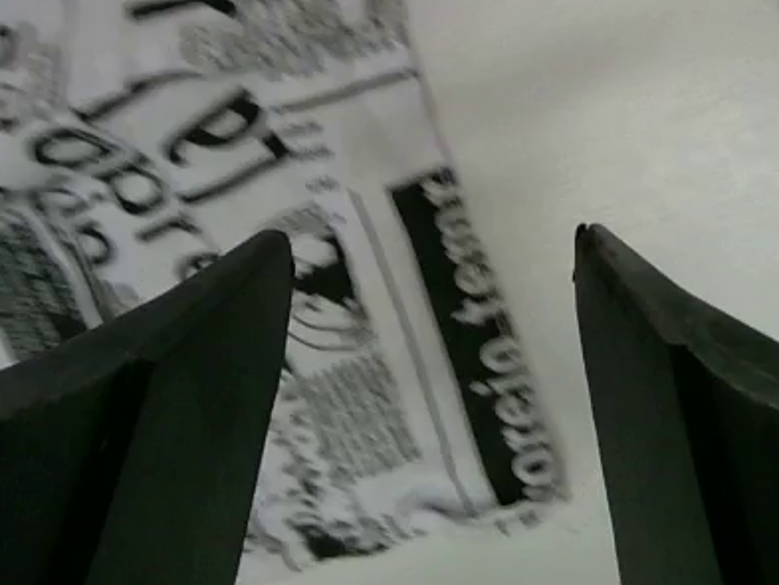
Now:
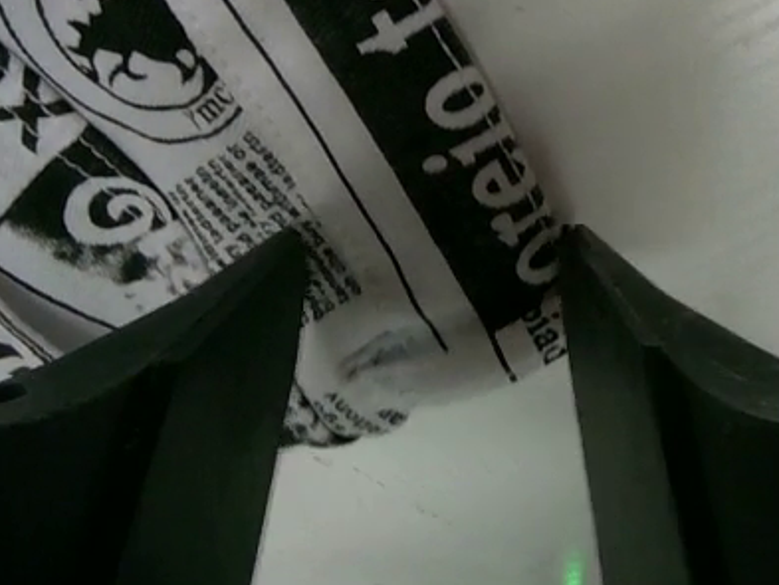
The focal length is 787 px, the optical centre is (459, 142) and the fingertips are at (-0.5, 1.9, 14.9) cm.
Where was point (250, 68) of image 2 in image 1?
[387, 316]
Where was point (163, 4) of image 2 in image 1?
[347, 276]
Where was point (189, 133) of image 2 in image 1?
[336, 345]
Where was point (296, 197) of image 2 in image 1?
[392, 392]
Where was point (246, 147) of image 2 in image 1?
[370, 358]
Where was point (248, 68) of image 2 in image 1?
[386, 316]
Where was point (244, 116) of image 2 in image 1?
[376, 341]
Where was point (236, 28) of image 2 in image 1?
[387, 295]
